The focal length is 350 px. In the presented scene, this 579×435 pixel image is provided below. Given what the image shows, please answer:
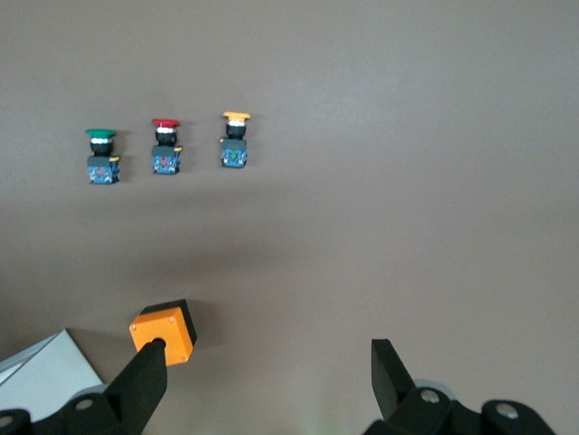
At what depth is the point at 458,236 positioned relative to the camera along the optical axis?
0.57 m

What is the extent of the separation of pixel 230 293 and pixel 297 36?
0.41 metres

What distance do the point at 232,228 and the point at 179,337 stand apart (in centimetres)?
18.5

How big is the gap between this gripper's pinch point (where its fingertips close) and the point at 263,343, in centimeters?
47.1

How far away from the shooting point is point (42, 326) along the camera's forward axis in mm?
588

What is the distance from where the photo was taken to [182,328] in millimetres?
543

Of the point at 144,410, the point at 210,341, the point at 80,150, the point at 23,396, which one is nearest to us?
the point at 144,410

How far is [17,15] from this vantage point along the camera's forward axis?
1.598 feet

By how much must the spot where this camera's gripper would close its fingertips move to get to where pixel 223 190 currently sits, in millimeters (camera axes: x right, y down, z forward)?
(-96, -104, 384)

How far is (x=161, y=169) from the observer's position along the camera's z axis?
1.679 feet

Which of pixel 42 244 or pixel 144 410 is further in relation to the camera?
pixel 42 244

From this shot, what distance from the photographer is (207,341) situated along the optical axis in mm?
603

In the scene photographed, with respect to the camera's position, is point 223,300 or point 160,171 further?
point 223,300

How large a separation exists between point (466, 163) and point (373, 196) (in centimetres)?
15.4

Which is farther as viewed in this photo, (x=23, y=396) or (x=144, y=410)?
(x=23, y=396)

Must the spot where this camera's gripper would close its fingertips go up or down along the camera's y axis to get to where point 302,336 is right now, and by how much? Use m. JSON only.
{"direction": "down", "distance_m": 0.144}

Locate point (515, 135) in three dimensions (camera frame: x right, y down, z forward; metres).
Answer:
(0.347, -0.129, 0.538)

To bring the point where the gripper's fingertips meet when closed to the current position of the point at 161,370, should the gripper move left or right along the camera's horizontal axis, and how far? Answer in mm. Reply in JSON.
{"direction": "left", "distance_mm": 45}

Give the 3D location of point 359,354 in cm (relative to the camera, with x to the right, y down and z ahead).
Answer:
(12.0, 23.9, 61.6)

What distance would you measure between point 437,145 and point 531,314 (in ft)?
1.14

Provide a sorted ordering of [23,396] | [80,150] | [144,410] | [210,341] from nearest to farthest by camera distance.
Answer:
[144,410], [23,396], [80,150], [210,341]

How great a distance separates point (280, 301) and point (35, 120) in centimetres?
46.9

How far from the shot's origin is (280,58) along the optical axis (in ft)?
1.67

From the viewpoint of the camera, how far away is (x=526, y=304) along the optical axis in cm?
60.2

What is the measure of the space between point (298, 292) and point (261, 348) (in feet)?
0.40

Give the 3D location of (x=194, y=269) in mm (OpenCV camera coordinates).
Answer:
(-160, 83, 574)

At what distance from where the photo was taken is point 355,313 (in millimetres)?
598
